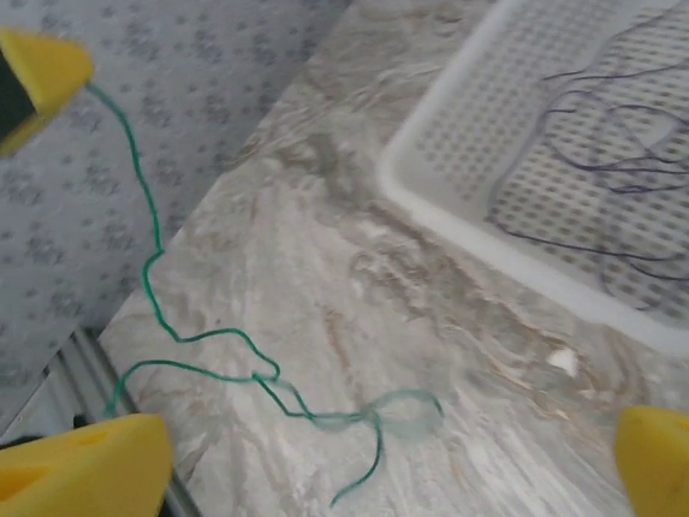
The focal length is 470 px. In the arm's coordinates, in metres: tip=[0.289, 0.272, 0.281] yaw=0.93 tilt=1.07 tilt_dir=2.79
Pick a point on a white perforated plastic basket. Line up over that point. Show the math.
White perforated plastic basket: pixel (465, 168)
Going straight down, the gripper lands at: (586, 503)
Gap right in the picture ~ -0.035 m
Gap up in the picture ~ 0.254 m
Picture right, in the arm's axes = (cos(yaw), sin(yaw)) = (cos(0.93), sin(0.93)) = (0.598, 0.802)
Picture up, in the arm's axes = (-sin(yaw), cos(yaw)) = (-0.802, 0.598)
Move = gap right * picture right + gap up * picture up = -0.035 * (0.598, 0.802) + 0.254 * (-0.802, 0.598) = (-0.225, 0.124) m
Target = tip + move = (0.289, 0.272) + (-0.225, 0.124) = (0.064, 0.396) m
Distance to move = sqrt((-0.225)**2 + 0.124**2) = 0.257 m
Lined up before the move (within 0.02 m)? 0.257 >= 0.02, so no
